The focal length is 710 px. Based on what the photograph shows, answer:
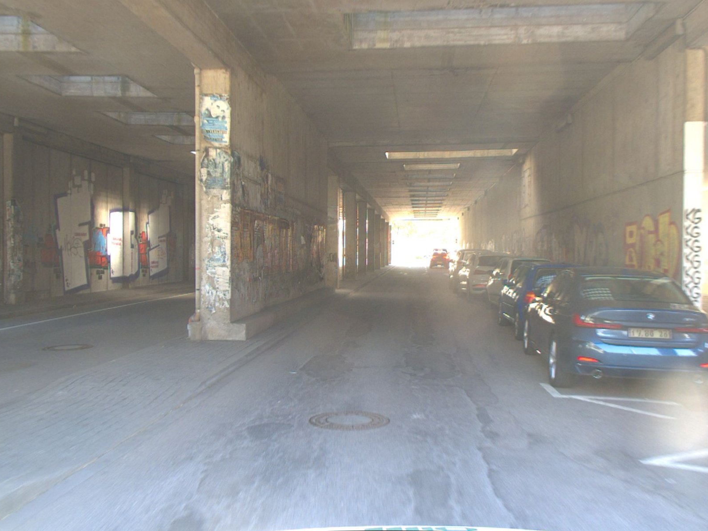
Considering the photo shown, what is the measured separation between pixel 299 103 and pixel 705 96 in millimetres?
10012

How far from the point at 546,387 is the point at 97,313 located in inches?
552

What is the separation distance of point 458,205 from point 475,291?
34279mm

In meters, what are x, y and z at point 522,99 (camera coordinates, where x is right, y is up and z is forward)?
(4.26, 3.99, 17.85)

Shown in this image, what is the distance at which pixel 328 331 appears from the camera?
14.3 m

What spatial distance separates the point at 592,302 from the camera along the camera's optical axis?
8.17 m

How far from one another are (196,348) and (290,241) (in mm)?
6464

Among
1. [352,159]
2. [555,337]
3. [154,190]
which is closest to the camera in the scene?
[555,337]

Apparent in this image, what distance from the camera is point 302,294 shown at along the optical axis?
18938mm

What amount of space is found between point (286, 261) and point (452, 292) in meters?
12.7

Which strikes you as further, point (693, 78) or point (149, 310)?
point (149, 310)

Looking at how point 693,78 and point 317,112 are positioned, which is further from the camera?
point 317,112

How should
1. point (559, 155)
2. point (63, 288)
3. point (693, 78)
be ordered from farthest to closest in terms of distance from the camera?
point (63, 288) > point (559, 155) > point (693, 78)

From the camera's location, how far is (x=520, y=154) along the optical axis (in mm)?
26897

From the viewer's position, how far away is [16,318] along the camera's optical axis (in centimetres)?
1814

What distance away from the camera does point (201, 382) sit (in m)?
8.21

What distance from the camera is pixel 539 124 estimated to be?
21404 millimetres

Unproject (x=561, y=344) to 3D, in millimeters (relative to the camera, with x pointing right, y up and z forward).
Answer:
(2556, -922, 8728)

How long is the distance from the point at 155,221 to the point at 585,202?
20171 mm

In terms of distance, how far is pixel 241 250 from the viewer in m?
12.3

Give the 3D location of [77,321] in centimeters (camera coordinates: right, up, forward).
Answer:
(-657, -125, 1727)

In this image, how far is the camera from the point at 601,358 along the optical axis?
790cm

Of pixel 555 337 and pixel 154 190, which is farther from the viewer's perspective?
pixel 154 190
